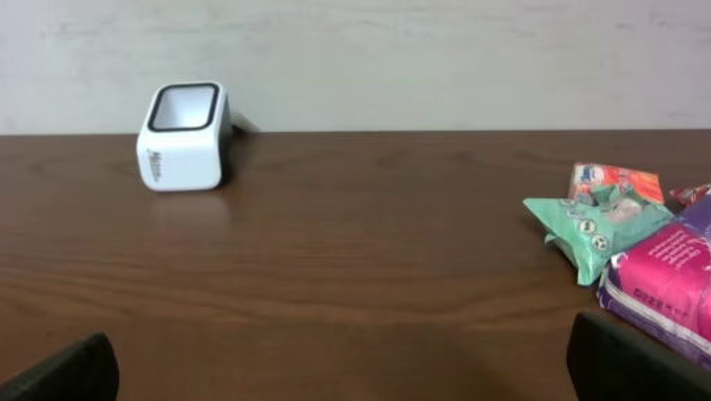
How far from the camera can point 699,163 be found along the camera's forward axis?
0.51 metres

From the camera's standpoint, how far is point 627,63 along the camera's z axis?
54.6 centimetres

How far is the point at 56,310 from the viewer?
33.0 cm

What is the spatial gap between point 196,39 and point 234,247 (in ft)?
0.99

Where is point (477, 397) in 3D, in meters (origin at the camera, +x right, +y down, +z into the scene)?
(0.072, 0.117, 0.271)

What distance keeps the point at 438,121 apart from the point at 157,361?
17.20 inches

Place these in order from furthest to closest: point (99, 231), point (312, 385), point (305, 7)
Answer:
point (305, 7)
point (99, 231)
point (312, 385)

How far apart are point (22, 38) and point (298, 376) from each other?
22.91 inches

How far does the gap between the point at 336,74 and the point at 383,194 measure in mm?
188

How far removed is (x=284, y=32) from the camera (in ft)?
1.77

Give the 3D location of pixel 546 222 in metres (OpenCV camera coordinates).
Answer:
(0.156, 0.018, 0.376)

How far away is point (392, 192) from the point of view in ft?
1.55

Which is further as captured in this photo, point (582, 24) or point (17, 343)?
point (582, 24)

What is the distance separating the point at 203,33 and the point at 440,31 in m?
0.29

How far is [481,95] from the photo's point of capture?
571mm

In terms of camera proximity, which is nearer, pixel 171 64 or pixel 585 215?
pixel 585 215

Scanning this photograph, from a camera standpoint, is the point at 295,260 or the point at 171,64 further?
the point at 171,64

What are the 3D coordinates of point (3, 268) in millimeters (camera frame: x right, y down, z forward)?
(-307, 59, 372)

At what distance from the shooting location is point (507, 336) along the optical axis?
31.0 centimetres

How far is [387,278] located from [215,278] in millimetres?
140

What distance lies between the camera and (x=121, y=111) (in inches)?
23.76

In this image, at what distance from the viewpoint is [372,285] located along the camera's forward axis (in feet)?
1.16

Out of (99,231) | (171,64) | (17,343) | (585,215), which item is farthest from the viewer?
(171,64)
